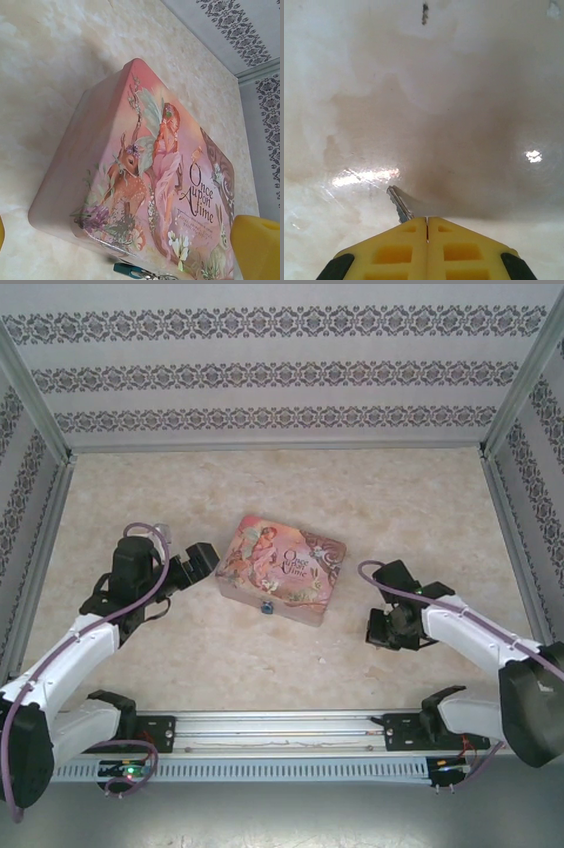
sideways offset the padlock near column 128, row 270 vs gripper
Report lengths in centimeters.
Maybe 1.3 cm right.
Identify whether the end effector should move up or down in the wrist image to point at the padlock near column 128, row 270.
That's a move down.
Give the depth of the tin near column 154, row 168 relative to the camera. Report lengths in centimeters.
About 21.2 cm.
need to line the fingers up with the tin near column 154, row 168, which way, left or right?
Right!
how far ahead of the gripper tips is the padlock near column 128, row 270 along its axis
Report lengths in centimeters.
Around 8.8 cm forward.
